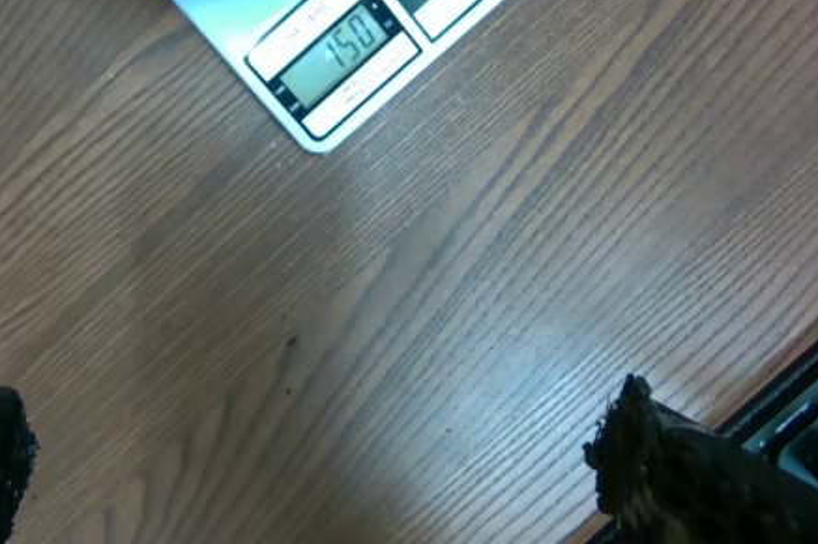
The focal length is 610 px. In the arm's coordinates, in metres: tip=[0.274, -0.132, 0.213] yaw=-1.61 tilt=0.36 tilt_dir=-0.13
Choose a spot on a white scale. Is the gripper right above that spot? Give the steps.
White scale: pixel (332, 8)
Going straight down, the gripper lands at: (311, 232)
Error right in the image: about 0.009 m
Error up in the image: about 0.109 m
Image right, in the arm's axes = (cos(yaw), sin(yaw)) = (cos(-1.61), sin(-1.61)) = (-0.039, -0.999)
Image up, in the arm's axes = (-sin(yaw), cos(yaw)) = (0.999, -0.039)
Move = error right * image right + error up * image up = 0.009 * (-0.039, -0.999) + 0.109 * (0.999, -0.039) = (0.109, -0.013) m
New position = tip + move = (0.274, -0.132) + (0.109, -0.013) = (0.383, -0.145) m
Length of the move = sqrt(0.109^2 + (-0.013)^2) = 0.110 m
Lined up (within 0.02 m)? 0.110 >= 0.02, so no
